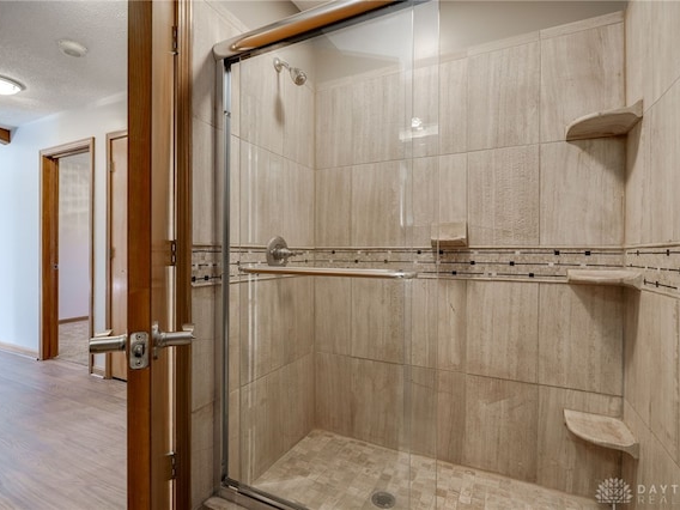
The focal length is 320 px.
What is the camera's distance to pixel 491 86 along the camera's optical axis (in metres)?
1.60

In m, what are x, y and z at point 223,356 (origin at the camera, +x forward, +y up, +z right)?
(1.41, -0.45, -0.51)

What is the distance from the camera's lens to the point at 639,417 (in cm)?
122

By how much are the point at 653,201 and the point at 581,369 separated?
79 cm

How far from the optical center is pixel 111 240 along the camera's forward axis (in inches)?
112

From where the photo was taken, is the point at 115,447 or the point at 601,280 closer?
the point at 601,280

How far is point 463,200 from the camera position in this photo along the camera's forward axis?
166 cm

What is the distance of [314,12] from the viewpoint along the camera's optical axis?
118 cm

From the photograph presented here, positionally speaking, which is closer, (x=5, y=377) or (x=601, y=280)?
(x=601, y=280)

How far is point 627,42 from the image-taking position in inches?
53.3

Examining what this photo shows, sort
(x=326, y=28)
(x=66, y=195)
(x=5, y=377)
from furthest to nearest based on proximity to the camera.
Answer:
(x=66, y=195) > (x=5, y=377) > (x=326, y=28)

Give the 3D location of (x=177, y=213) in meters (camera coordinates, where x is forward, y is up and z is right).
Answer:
(1.23, 0.16, -0.62)

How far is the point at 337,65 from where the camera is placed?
1.27 metres

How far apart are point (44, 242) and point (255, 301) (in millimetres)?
3108

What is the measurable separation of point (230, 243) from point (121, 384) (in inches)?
84.4

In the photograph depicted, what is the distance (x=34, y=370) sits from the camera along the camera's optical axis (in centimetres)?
289

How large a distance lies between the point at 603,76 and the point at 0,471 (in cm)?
341

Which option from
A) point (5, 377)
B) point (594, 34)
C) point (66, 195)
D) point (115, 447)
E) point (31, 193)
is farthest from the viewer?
point (66, 195)

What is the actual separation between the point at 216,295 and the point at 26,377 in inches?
102

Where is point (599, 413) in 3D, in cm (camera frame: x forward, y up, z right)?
(142, -72, 118)

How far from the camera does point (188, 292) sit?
1261mm

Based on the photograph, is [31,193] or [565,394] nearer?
[565,394]

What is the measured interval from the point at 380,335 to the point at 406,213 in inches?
19.3
